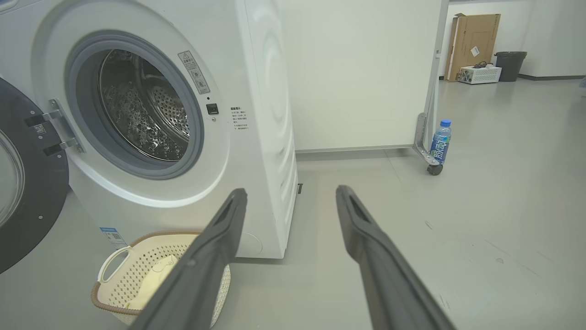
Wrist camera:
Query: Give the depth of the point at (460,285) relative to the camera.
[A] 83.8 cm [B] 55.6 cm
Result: [B] 55.6 cm
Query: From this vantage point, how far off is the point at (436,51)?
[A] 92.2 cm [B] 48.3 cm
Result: [A] 92.2 cm
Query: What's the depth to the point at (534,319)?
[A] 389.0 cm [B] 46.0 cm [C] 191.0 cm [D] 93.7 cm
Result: [B] 46.0 cm
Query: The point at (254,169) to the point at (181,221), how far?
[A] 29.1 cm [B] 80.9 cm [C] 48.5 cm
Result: [A] 29.1 cm
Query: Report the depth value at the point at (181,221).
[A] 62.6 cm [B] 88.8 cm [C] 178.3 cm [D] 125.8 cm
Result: [A] 62.6 cm
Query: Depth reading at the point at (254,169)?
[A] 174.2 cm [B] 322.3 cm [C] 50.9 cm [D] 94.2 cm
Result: [C] 50.9 cm
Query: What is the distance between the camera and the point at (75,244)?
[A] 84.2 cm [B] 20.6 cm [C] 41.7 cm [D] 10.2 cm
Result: [A] 84.2 cm
